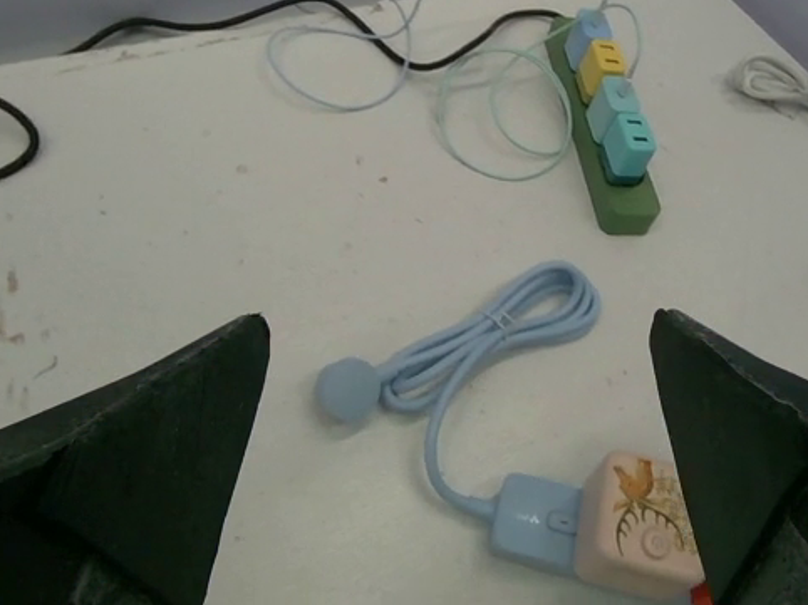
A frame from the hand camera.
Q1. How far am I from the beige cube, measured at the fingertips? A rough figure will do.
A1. Looks like 24 cm.

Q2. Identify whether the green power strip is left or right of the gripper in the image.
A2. I'm going with right.

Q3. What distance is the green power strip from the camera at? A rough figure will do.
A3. Around 53 cm.

